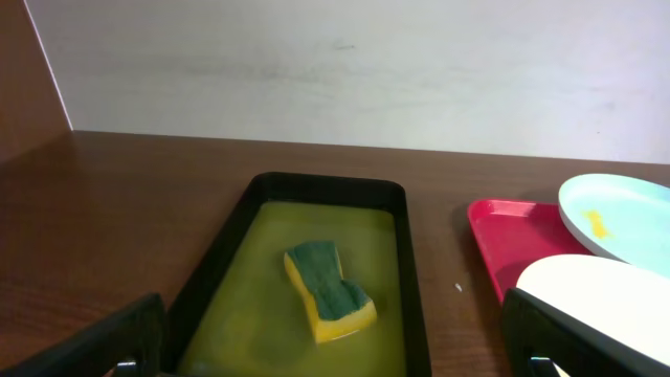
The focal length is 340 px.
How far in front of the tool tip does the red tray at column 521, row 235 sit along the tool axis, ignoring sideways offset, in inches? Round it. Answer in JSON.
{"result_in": 11}

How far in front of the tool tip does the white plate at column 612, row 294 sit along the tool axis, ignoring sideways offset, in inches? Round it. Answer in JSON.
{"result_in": 7}

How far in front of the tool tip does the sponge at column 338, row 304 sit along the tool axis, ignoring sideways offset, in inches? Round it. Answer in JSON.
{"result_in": 5}

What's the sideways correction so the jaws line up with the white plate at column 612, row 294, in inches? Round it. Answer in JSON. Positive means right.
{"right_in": 11}

